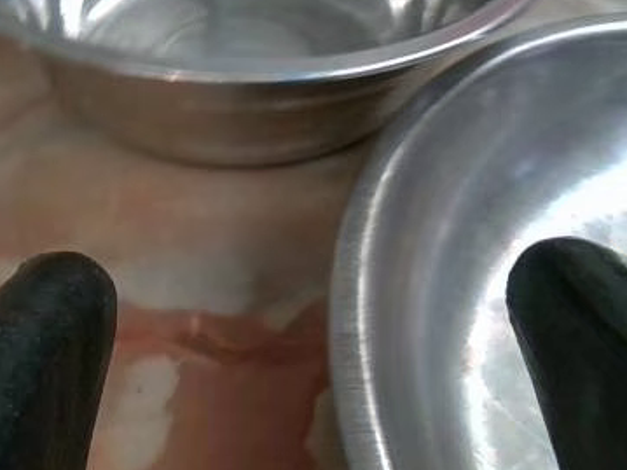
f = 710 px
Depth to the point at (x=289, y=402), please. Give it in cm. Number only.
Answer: 13.2
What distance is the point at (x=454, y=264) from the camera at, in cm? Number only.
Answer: 14.9
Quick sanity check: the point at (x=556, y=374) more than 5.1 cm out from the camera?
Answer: Yep.
